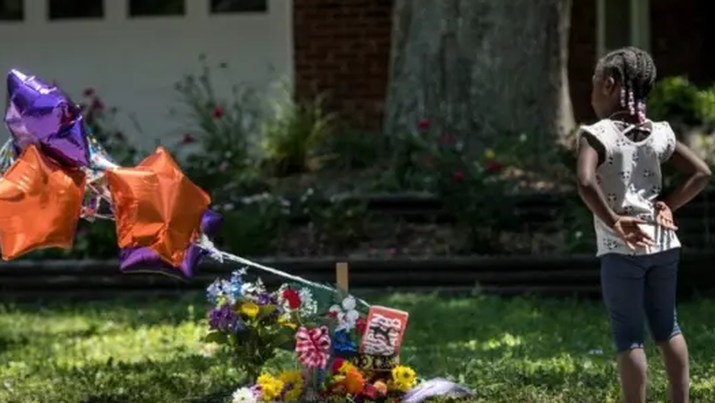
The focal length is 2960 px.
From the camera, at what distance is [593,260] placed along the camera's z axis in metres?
21.2

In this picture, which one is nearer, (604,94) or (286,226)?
(604,94)

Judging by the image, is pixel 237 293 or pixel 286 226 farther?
pixel 286 226

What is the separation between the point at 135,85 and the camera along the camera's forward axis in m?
27.9

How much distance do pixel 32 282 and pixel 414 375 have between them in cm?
904

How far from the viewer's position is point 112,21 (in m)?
27.8

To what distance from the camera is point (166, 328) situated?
19348 mm

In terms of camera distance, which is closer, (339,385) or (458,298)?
(339,385)

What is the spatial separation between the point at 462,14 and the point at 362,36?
3965 millimetres

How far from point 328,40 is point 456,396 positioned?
1404 centimetres

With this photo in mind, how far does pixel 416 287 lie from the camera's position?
70.7 feet

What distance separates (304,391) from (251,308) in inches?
18.2

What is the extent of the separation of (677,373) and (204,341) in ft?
10.5

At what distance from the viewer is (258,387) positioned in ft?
44.8

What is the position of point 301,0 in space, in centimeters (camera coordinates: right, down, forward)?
(-52, -187, 2755)

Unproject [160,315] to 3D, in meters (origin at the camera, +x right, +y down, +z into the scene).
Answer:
(-1.37, 0.79, 20.46)

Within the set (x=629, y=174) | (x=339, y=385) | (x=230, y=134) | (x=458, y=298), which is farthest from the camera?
(x=230, y=134)

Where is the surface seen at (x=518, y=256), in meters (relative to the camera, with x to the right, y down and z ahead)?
(1.17, 0.40, 21.49)

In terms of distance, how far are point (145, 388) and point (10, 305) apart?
7370mm

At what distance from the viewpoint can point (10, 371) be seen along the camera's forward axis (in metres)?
16.5

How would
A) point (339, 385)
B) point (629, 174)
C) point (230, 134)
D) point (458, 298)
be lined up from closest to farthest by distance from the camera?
point (629, 174)
point (339, 385)
point (458, 298)
point (230, 134)

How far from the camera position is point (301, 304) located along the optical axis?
13716mm

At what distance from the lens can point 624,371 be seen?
11585 mm
